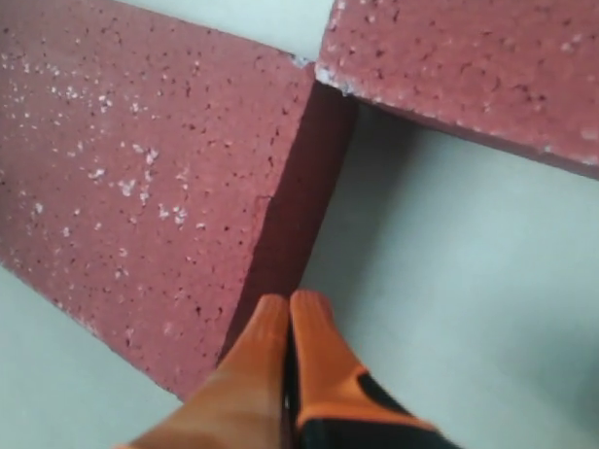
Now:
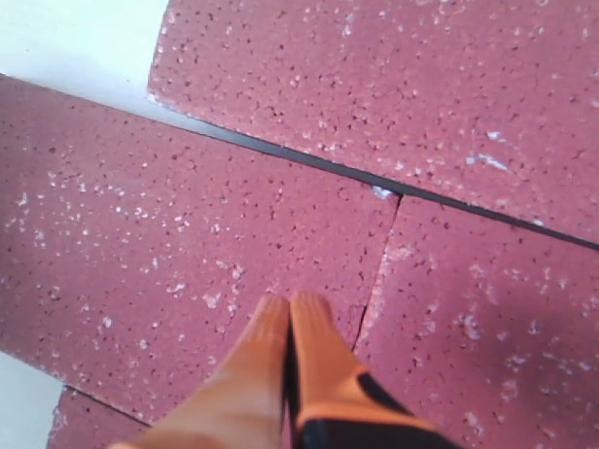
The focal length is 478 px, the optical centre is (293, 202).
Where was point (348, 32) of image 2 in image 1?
out of view
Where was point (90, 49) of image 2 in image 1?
[235, 16]
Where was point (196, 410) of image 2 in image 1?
on the gripper
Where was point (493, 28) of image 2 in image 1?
out of view
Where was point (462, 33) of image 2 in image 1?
out of view
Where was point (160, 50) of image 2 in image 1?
[342, 4]
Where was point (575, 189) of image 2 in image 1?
out of view
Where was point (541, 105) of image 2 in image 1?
out of view
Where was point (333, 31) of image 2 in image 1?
out of view
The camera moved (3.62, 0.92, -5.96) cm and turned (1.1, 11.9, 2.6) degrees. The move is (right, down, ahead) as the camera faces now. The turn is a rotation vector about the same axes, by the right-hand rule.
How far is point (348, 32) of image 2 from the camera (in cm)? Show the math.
Match in image 1: out of view, so can't triangulate
Estimated depth ≈ 16.9 cm
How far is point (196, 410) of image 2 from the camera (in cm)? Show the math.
Match in image 1: it moves with the camera, so can't triangulate
Estimated depth ≈ 6.8 cm
